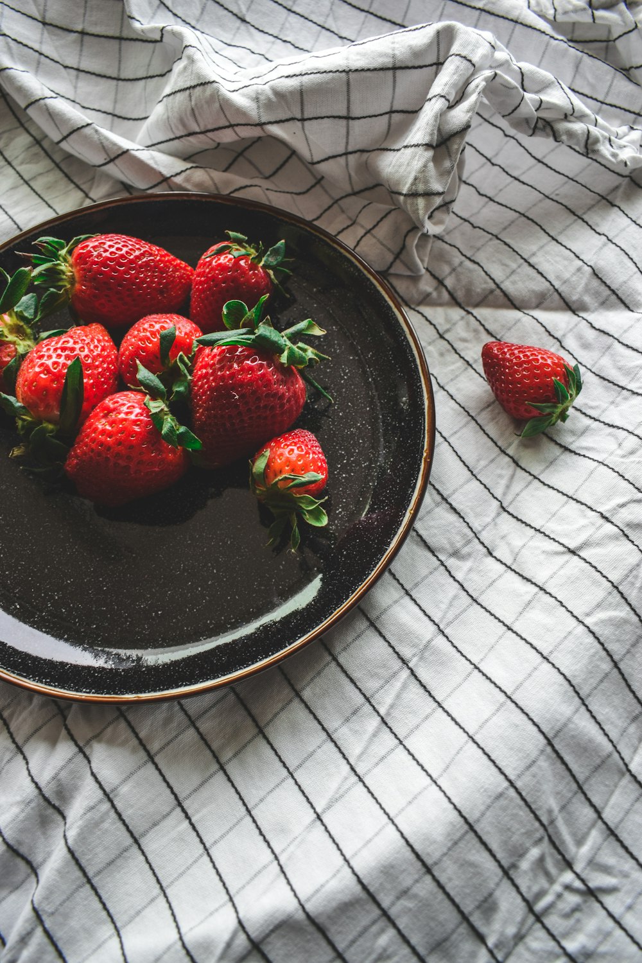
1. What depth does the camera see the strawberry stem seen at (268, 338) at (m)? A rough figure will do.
approx. 0.26 m
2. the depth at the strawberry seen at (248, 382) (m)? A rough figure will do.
approx. 0.27 m
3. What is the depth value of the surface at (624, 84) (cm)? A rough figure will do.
approx. 35 cm
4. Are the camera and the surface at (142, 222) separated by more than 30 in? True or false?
false
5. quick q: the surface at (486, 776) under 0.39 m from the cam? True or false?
true
